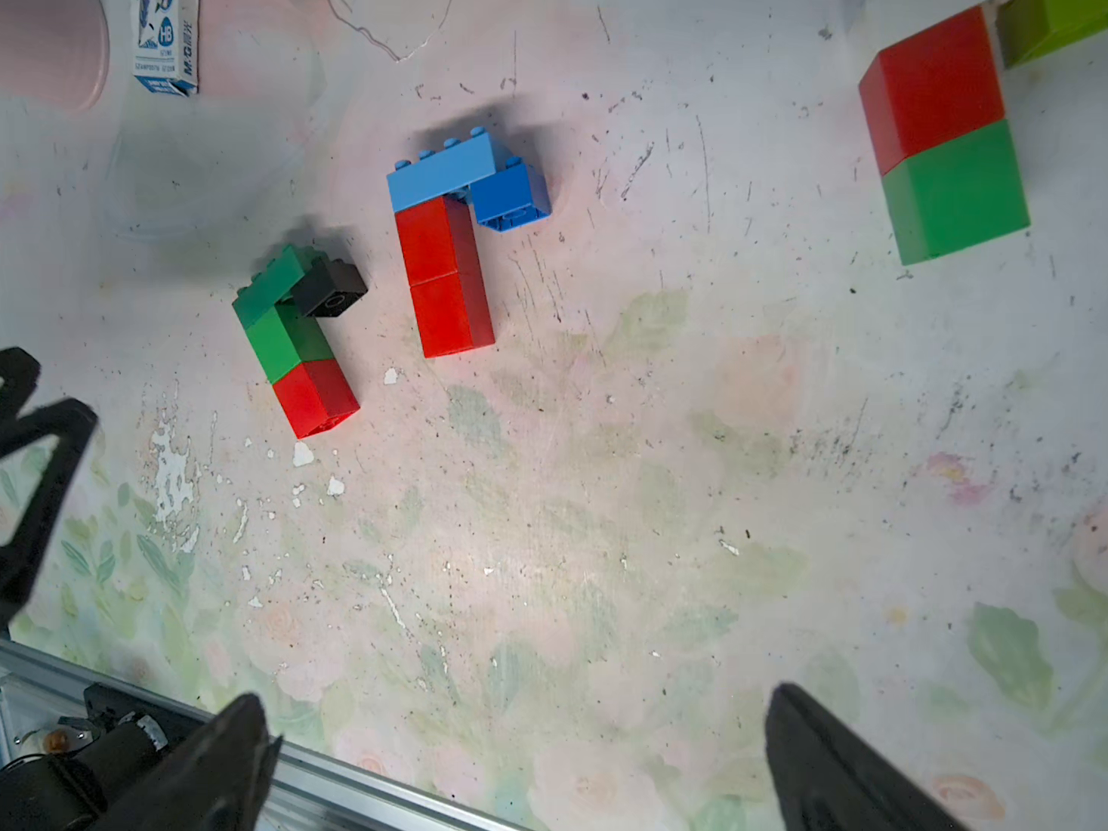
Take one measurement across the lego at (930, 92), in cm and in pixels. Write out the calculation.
Actual size ≈ 4.0 cm
Edge pixels: (905, 39), (953, 139)
Size in the image = √((953 − 905)² + (139 − 39)²) = 111 px
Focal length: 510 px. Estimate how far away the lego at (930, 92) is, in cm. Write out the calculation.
Distance from the camera = focal length × actual size / size in the image = 510 × 4.0 / 111 = 18.4 cm
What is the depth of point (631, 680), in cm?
31.7
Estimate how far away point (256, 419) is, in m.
0.40
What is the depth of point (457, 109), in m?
0.30
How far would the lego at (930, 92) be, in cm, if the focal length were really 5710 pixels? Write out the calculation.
Distance from the camera = focal length × actual size / size in the image = 5710 × 4.0 / 111 = 205.8 cm
